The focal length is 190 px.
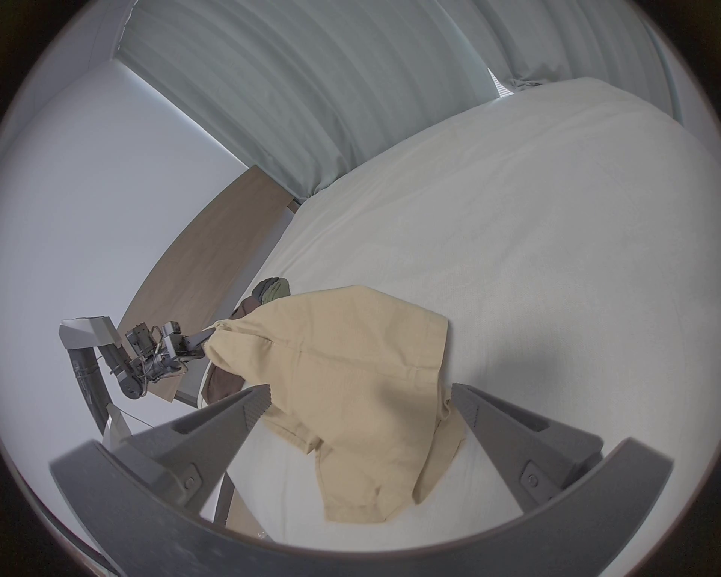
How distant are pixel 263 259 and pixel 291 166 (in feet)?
2.182

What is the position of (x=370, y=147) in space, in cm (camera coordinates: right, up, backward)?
(5.9, 81.7, -97.1)

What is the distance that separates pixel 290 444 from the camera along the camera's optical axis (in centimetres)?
25.6

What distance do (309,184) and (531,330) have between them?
1448 millimetres

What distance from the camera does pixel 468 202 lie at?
30.8cm

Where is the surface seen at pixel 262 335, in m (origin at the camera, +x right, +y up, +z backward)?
(-0.170, -0.080, -0.312)

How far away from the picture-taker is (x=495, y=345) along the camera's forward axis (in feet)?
0.557

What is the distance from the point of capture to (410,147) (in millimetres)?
710

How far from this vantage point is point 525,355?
14.5 centimetres

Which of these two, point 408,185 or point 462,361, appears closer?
point 462,361

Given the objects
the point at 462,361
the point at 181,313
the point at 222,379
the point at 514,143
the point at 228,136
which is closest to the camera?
the point at 462,361

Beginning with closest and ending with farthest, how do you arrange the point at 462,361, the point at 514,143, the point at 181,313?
the point at 462,361, the point at 514,143, the point at 181,313

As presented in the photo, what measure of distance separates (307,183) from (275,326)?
4.145ft

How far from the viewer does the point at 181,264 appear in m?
0.773

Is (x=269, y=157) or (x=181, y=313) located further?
(x=269, y=157)

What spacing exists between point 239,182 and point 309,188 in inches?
19.19

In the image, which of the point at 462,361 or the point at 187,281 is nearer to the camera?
the point at 462,361

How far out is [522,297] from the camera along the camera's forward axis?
0.174 metres

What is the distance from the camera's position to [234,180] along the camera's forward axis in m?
1.036

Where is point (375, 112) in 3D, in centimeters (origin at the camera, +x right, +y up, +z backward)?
(7.9, 92.1, -80.0)

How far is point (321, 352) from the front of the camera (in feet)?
0.776

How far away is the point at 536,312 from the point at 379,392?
0.181m

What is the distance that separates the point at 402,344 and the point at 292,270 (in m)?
0.569
